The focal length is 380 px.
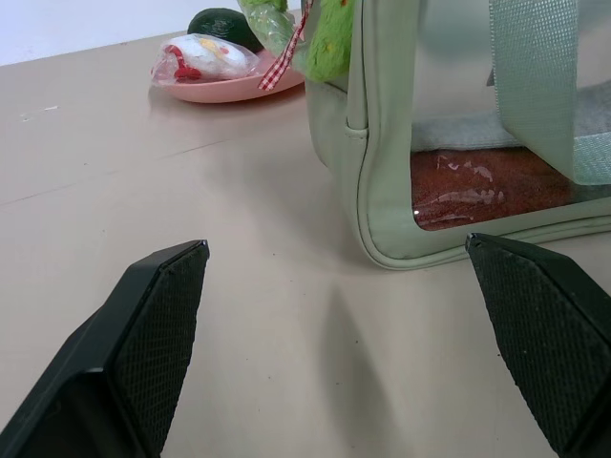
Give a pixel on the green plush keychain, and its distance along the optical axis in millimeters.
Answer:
[329,37], 134 millimeters

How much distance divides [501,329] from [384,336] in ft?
0.278

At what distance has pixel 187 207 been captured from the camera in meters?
0.249

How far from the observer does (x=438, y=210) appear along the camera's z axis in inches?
6.70

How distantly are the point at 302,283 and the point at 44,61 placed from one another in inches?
23.06

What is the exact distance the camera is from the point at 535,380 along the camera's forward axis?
73 millimetres

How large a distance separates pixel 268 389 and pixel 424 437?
0.060 metres

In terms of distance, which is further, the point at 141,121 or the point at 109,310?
the point at 141,121

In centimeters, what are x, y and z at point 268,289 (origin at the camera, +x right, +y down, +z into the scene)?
(-1.9, 3.0, 19.3)

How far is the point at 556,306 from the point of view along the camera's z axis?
0.067 meters

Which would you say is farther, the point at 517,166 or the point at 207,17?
the point at 207,17

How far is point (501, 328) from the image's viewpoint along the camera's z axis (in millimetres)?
86

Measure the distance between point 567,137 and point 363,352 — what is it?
11.2 cm

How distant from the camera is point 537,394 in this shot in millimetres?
72

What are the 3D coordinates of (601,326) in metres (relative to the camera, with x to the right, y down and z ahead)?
(0.047, 0.015, 0.059)

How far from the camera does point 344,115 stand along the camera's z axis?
0.495 feet

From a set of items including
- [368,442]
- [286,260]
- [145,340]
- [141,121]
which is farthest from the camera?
[141,121]

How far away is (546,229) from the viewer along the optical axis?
0.186m
